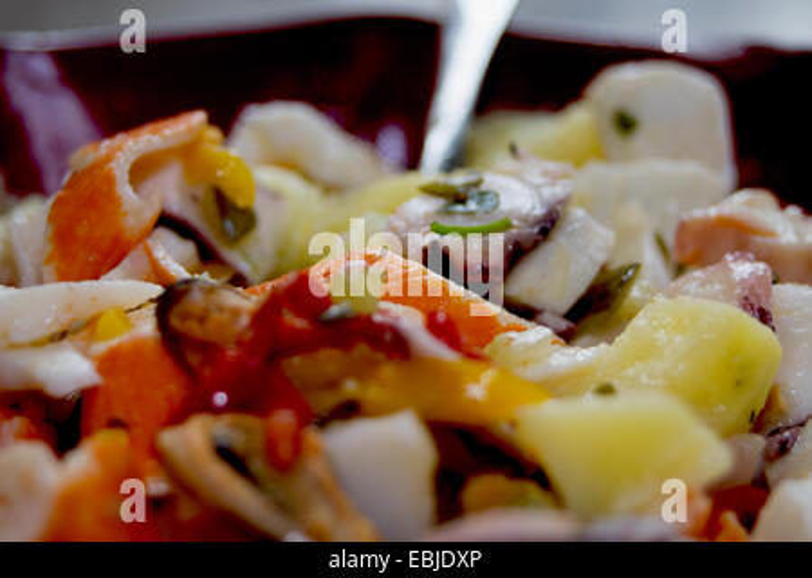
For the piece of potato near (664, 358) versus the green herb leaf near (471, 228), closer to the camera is the piece of potato.
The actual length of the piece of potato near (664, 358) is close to 3 cm.
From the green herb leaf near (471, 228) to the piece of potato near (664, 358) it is 3 cm.
